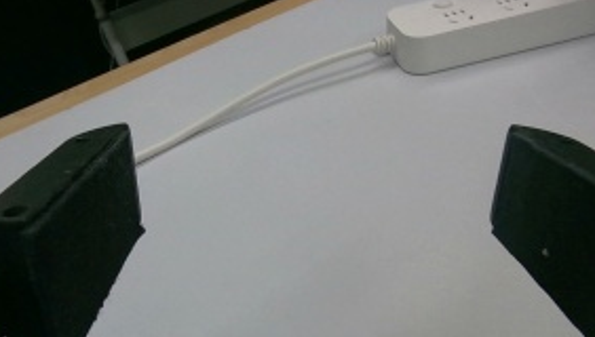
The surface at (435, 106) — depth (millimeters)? 320 millimeters.
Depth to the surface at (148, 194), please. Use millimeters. 302 millimeters.
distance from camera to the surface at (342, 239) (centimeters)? 24.1 centimeters.
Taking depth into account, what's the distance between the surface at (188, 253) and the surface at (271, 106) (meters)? 0.150 meters.
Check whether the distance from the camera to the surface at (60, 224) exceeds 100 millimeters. No.
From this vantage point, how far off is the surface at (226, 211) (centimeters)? 27.4 centimeters.
